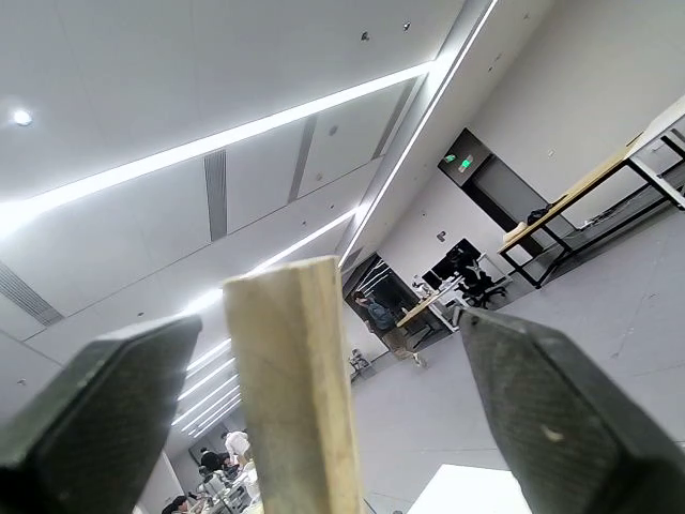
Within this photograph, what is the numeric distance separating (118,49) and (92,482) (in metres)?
2.003

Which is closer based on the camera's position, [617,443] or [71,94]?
[617,443]

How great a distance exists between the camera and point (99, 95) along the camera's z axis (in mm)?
1534

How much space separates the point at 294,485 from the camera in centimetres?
8.3

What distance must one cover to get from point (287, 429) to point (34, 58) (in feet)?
6.395

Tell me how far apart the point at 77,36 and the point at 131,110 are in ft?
1.256

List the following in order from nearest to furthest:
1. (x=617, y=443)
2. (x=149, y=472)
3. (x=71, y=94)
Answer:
(x=617, y=443) < (x=149, y=472) < (x=71, y=94)

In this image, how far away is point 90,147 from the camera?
1.676 meters

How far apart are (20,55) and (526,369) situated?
197.5 centimetres

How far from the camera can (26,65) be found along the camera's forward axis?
50.12 inches

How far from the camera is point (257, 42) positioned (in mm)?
1847

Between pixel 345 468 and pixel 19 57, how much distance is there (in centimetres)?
195.4

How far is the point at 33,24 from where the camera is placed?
119.4 cm

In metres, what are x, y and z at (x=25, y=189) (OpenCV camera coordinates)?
(-1.569, -0.473, 1.606)

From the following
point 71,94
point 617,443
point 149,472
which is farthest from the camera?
point 71,94

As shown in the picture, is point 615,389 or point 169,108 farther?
point 169,108

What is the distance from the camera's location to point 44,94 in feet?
4.554

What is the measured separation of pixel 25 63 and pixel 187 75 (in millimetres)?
693

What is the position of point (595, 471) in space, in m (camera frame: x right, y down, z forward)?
(0.042, 0.030, 0.052)

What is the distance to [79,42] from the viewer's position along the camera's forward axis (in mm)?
1338

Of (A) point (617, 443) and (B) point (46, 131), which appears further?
(B) point (46, 131)

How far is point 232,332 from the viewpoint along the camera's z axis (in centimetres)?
8.6

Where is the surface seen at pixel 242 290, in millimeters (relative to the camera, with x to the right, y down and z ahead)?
(-24, 2, 82)
